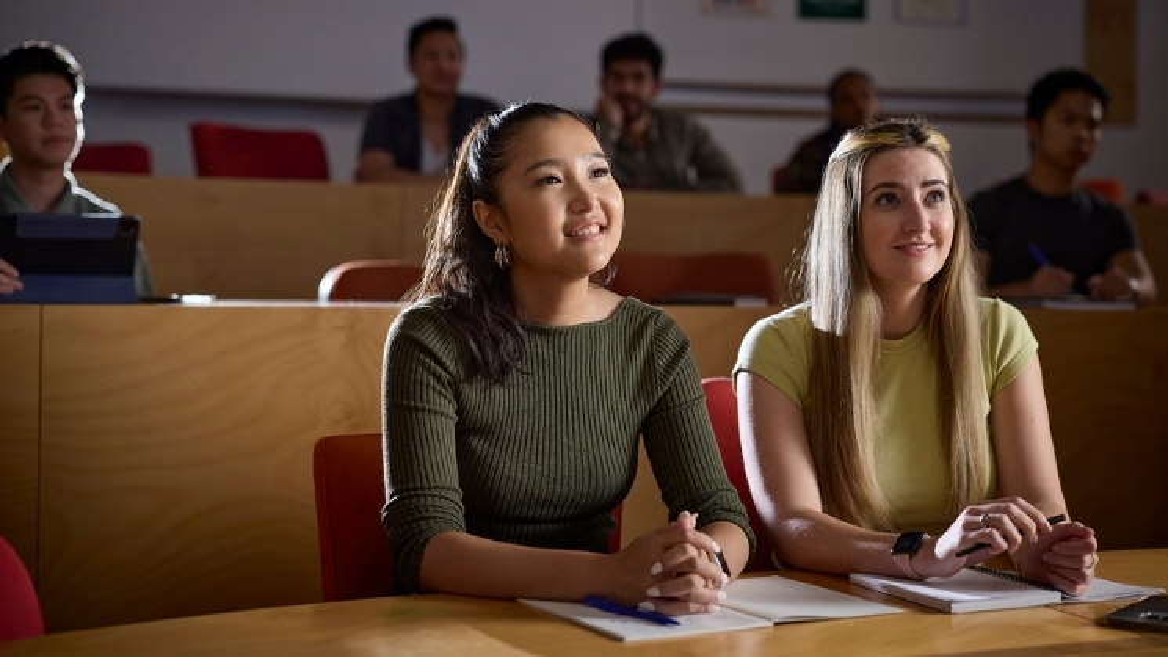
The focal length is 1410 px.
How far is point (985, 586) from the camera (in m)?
1.406
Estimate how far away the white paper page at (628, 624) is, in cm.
124.9
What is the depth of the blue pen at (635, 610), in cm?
130.3
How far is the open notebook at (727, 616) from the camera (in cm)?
130.1
